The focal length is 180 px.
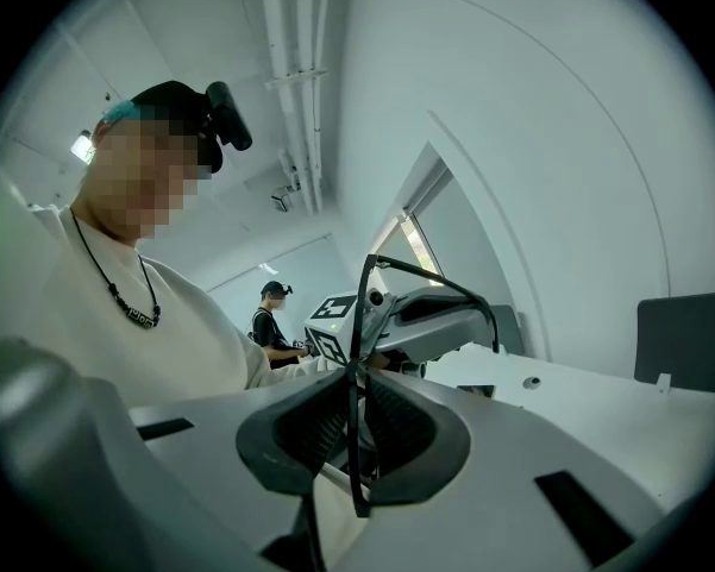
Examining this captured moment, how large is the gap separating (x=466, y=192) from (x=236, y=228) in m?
2.897

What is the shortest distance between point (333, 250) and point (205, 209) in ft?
7.364

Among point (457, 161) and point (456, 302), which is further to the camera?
point (457, 161)

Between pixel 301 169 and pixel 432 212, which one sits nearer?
pixel 432 212

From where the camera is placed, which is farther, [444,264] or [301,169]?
[301,169]

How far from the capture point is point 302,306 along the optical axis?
8.001ft

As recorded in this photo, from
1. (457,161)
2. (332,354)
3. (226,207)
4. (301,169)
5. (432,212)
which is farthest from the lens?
(226,207)

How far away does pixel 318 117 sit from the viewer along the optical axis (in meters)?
1.153

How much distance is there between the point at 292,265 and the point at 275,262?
252mm

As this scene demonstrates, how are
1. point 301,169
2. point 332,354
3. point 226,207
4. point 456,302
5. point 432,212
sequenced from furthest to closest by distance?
point 226,207 → point 301,169 → point 432,212 → point 332,354 → point 456,302

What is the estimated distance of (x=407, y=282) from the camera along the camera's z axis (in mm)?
1920

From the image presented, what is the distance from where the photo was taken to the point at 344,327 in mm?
184

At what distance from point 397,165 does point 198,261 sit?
300.9cm

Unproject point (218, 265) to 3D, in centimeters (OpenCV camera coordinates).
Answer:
(-207.6, -29.3, 227.8)

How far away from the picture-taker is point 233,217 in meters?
2.225

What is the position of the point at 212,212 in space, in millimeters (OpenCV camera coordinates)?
(-2302, -1160, 2263)

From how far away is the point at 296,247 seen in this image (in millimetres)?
2473

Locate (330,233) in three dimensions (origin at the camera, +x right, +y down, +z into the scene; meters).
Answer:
(-0.402, -0.770, 2.558)

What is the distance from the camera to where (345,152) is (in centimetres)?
150.8

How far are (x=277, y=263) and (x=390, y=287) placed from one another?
5.351 ft

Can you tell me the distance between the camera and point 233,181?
201.3 centimetres

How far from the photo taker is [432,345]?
0.476ft

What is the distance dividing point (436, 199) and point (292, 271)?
6.709ft
